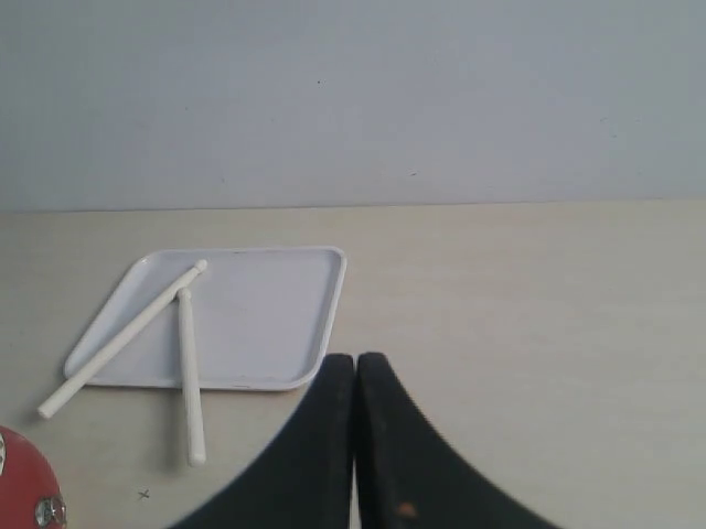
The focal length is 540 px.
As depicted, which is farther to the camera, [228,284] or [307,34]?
[228,284]

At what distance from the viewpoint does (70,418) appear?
0.505m

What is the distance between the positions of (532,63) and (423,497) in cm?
54.6

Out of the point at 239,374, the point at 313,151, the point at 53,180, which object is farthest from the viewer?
the point at 53,180

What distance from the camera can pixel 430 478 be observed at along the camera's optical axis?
0.071 meters

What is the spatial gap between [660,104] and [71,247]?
2.364 feet

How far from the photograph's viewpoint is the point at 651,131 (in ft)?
1.844

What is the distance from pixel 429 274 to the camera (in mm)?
574

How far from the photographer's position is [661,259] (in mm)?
538

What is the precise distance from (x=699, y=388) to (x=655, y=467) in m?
0.083

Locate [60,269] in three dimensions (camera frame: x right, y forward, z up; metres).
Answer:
(-0.371, 0.698, -0.033)

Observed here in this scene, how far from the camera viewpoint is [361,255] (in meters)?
0.620

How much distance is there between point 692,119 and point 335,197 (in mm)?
395

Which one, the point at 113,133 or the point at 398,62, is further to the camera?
the point at 113,133

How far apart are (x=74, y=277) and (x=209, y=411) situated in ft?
1.021

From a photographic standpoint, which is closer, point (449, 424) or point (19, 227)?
point (449, 424)

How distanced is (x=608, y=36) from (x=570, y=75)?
0.046 m

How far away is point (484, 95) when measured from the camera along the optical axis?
572mm

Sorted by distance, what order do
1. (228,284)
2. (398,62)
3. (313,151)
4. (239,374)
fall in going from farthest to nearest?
(313,151)
(228,284)
(398,62)
(239,374)

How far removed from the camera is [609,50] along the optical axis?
1.706 ft

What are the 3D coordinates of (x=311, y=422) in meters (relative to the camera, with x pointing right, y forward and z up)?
(-0.006, 0.086, -0.028)

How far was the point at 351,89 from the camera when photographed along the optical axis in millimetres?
598

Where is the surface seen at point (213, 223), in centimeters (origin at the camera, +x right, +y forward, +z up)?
(-18.3, 72.2, 2.7)
